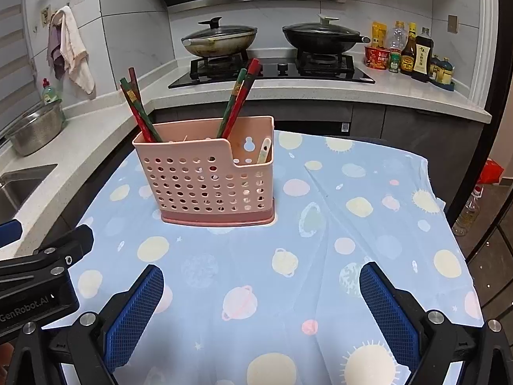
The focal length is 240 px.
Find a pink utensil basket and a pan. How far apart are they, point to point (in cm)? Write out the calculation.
Pink utensil basket: at (198, 184), depth ≈ 31.7 cm
Pan: at (322, 37), depth ≈ 72.6 cm
Gap in the image plane ≈ 64.9 cm
Depth gap = 72.6 - 31.7 = 40.9 cm
Straight-line distance = sqrt(gap in the image plane^2 + depth gap^2) = sqrt(64.9^2 + 40.9^2) = 76.7 cm
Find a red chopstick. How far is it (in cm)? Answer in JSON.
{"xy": [255, 65], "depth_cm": 26.2}
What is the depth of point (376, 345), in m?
0.217
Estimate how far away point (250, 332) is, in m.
0.243
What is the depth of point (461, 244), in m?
1.118
